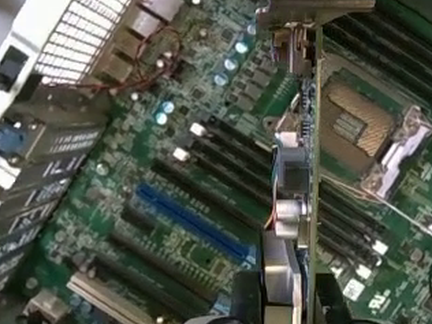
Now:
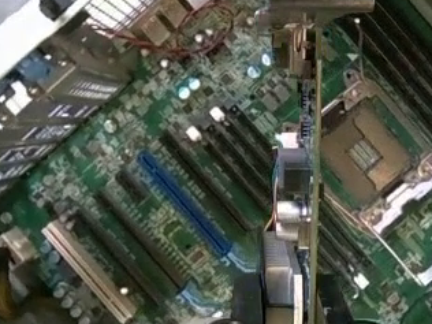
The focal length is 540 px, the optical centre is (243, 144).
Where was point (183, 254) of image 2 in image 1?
[206, 270]
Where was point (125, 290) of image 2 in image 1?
[160, 319]
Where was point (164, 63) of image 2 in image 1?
[135, 96]
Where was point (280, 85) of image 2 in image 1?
[250, 84]
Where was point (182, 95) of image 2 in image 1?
[160, 120]
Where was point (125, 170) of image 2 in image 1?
[128, 206]
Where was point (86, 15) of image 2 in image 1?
[40, 76]
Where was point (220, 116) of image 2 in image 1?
[201, 130]
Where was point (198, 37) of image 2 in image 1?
[160, 62]
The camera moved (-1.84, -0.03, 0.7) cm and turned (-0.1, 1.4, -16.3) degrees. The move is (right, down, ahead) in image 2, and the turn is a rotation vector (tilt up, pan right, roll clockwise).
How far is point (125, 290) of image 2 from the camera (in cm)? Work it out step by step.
Same point in image 1: (160, 319)
Lens distortion: small
Without the rotation = (160, 319) rotated by (0.1, -1.4, 16.3) degrees = (101, 287)
Shift in x = 101 - 125 = -24 px
Pixels from centre = 101 - 243 = -142 px
Depth = (focal length × move right - pixels from centre × move ahead) / shift = (540 × (-1.84) - (-142) × 0.7) / (-24) = (-993.6 - (-99.4)) / (-24) = -894.2 / (-24) = 37.3 cm
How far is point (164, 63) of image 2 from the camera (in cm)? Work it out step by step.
Same point in image 1: (135, 96)
Lens distortion: small
Without the rotation = (135, 96) rotated by (0.1, -1.4, 16.3) degrees = (139, 64)
Shift in x = 139 - 164 = -25 px
Pixels from centre = 139 - 243 = -104 px
Depth = (focal length × move right - pixels from centre × move ahead) / shift = (540 × (-1.84) - (-104) × 0.7) / (-25) = (-993.6 - (-72.8)) / (-25) = -920.8 / (-25) = 36.8 cm
